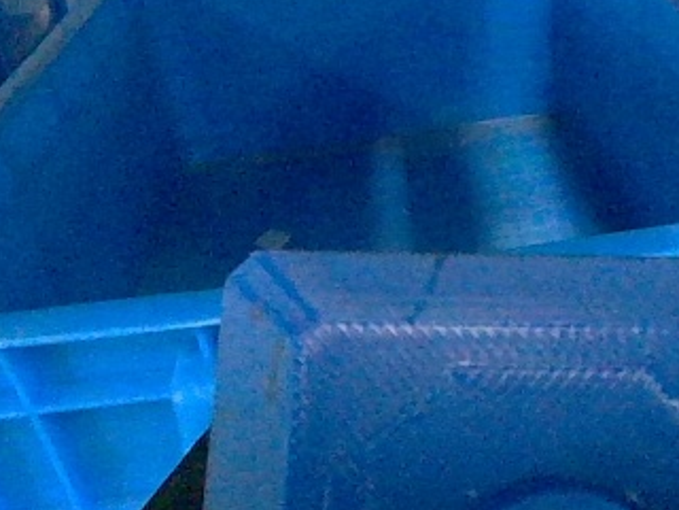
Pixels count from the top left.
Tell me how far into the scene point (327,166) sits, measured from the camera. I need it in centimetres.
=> 63.6 cm.
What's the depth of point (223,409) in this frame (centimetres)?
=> 6.7 cm.
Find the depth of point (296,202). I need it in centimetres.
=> 60.3 cm.
